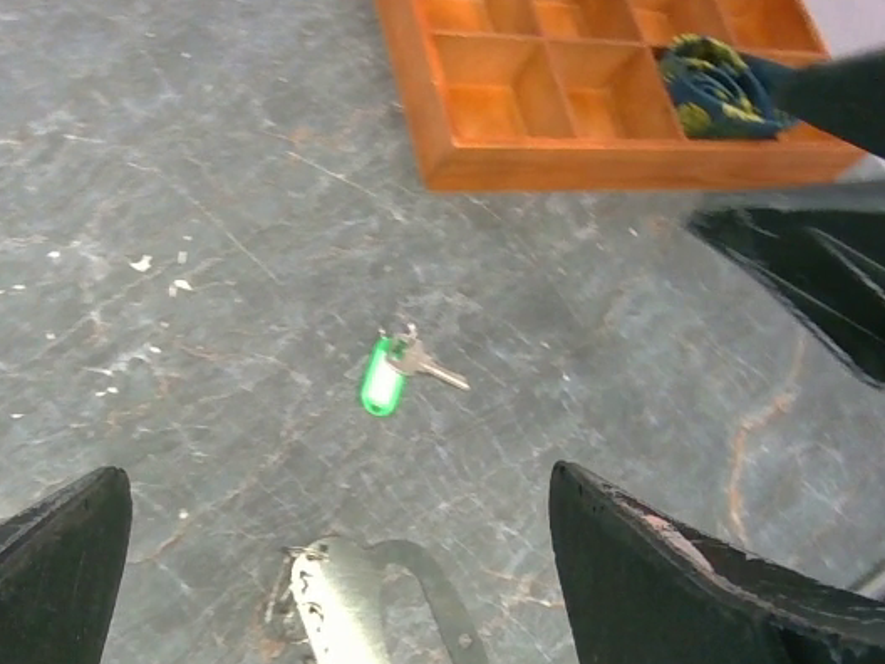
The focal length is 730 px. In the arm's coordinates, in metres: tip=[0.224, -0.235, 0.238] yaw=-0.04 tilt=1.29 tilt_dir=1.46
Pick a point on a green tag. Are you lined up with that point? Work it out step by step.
Green tag: at (381, 389)
Going straight down, the gripper lands at: (226, 609)
Error right in the picture ≈ 0.079 m
Error up in the picture ≈ 0.121 m
Picture right, in the arm's axes = (cos(yaw), sin(yaw)) = (cos(-0.04), sin(-0.04)) = (0.999, -0.040)
Picture up, in the arm's axes = (-sin(yaw), cos(yaw)) = (0.040, 0.999)
Move = error right · picture right + error up · picture up = 0.079 · (0.999, -0.040) + 0.121 · (0.040, 0.999) = (0.084, 0.118) m
Goal = tip + move = (0.224, -0.235) + (0.084, 0.118) = (0.308, -0.117) m
Distance to move = √(0.084² + 0.118²) = 0.145 m
Lined up (within 0.02 m)? 0.145 ≥ 0.02, so no
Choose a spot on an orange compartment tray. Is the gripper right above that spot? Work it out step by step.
Orange compartment tray: at (540, 113)
Going straight down, the gripper lands at: (226, 609)
Error right in the picture ≈ 0.186 m
Error up in the picture ≈ 0.323 m
Picture right, in the arm's axes = (cos(yaw), sin(yaw)) = (cos(-0.04), sin(-0.04)) = (0.999, -0.040)
Picture up, in the arm's axes = (-sin(yaw), cos(yaw)) = (0.040, 0.999)
Move = error right · picture right + error up · picture up = 0.186 · (0.999, -0.040) + 0.323 · (0.040, 0.999) = (0.199, 0.315) m
Goal = tip + move = (0.224, -0.235) + (0.199, 0.315) = (0.423, 0.080) m
Distance to move = √(0.199² + 0.315²) = 0.373 m
Lined up (within 0.02 m)? 0.373 ≥ 0.02, so no
